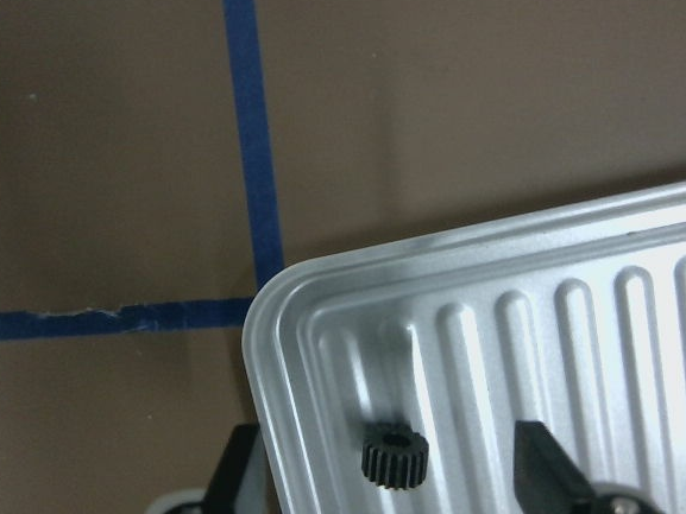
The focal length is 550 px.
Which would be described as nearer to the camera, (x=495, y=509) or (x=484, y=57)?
(x=484, y=57)

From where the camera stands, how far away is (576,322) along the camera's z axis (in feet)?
0.613

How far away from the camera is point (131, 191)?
183 mm

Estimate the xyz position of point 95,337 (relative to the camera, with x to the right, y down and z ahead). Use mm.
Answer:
(-85, 28, 192)

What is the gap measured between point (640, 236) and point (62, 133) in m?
0.192

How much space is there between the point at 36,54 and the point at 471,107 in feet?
0.460

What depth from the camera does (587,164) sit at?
0.179m

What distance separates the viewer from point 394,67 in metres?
0.175

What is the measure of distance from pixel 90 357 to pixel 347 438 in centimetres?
9.4

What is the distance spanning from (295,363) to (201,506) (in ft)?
0.262

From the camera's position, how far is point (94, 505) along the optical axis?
0.203 metres

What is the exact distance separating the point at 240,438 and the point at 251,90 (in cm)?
10.6

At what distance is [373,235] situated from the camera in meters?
0.184

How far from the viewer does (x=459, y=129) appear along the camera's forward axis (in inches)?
7.00

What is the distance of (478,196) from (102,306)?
0.434 feet

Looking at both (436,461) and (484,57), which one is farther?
(436,461)

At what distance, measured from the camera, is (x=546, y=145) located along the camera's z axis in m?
0.178

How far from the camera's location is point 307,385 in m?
0.191

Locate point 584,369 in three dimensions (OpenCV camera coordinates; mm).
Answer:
(83, 39, 190)

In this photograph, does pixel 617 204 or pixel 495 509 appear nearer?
pixel 617 204

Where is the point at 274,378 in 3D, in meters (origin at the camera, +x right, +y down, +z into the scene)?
(-0.023, 0.041, 0.187)
